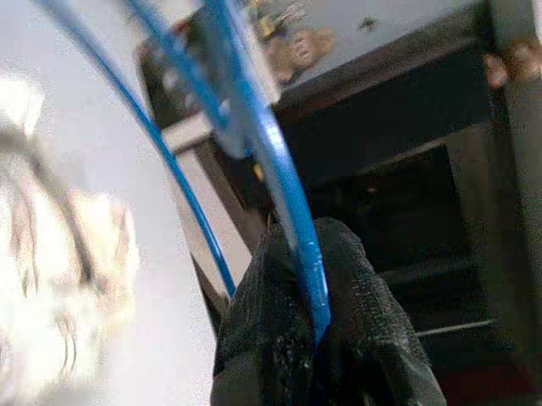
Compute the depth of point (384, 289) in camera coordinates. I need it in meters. 0.066
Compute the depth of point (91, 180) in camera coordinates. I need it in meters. 0.433
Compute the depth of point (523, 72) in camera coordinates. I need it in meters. 1.025
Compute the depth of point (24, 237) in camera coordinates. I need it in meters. 0.211
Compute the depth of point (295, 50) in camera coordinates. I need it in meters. 1.194
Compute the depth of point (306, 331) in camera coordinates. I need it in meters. 0.061
